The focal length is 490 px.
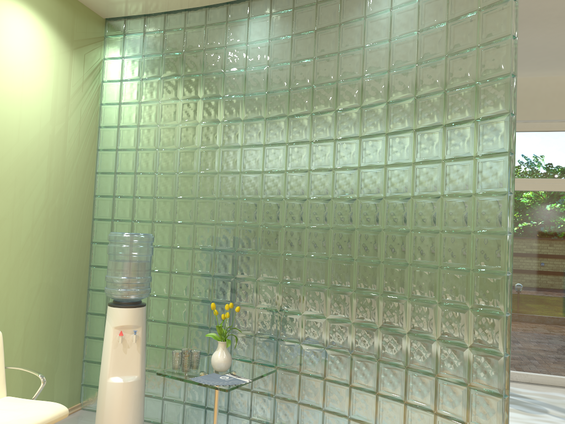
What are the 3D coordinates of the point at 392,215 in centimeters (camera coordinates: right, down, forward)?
(67, 2, 299)

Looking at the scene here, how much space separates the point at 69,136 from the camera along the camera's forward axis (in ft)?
12.8

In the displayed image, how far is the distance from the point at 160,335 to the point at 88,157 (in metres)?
1.61

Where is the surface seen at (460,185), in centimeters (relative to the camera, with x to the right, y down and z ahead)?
(97, -15, 266)

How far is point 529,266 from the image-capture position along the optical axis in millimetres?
5661

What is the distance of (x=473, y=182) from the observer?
8.50ft

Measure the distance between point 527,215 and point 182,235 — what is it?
4.07 m

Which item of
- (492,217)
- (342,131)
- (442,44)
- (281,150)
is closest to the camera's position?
(492,217)

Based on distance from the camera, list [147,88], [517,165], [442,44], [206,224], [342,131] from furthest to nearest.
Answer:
1. [517,165]
2. [147,88]
3. [206,224]
4. [342,131]
5. [442,44]

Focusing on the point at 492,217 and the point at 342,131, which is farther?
the point at 342,131

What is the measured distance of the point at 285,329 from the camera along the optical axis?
3.44 meters

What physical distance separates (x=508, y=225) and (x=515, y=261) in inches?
144

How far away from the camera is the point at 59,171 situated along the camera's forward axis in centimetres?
381

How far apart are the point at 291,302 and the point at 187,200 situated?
119 centimetres

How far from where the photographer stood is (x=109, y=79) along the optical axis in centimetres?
423

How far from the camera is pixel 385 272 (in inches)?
118

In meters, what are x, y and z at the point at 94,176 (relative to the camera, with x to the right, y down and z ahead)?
(-1.62, -0.31, 4.20)

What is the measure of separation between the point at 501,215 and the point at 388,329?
963mm

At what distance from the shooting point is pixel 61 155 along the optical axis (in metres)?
3.82

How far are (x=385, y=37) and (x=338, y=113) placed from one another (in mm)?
557

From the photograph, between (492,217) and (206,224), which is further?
(206,224)

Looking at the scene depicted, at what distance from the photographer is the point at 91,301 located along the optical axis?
4150 mm

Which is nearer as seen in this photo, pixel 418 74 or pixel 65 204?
pixel 418 74
